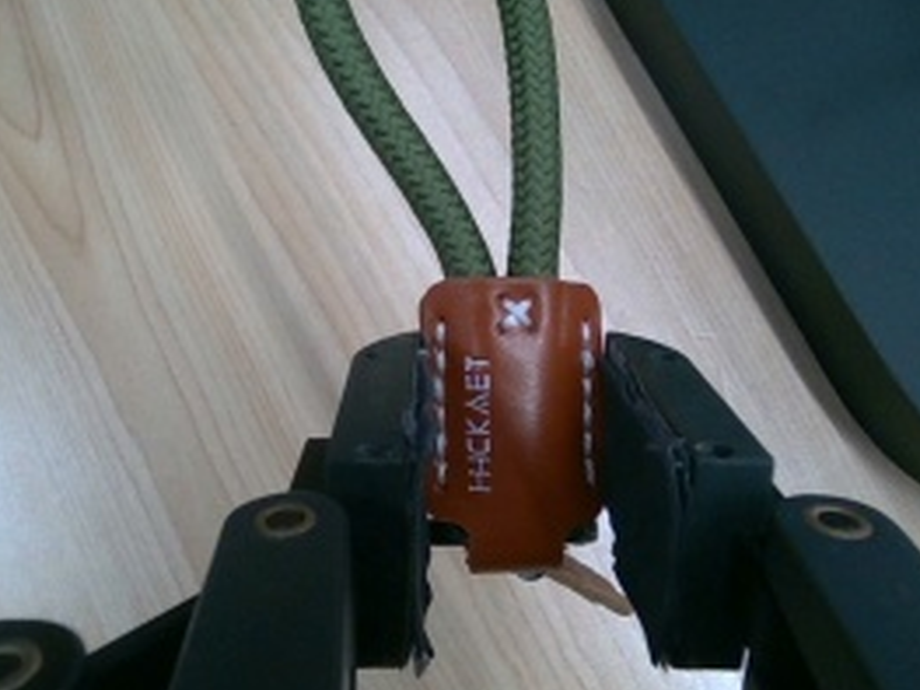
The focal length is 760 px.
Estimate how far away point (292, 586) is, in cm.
6.2
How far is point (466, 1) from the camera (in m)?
0.249
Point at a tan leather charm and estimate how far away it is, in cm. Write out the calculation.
Location: (508, 327)
Opposite edges: (510, 278), (510, 569)
Span in the image = 569 − 278 = 291 px
True span ≈ 3.7 cm
Distance = focal length × true span ÷ span in the image = 760 × 3.7 ÷ 291 = 9.7 cm
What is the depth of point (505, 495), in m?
0.096
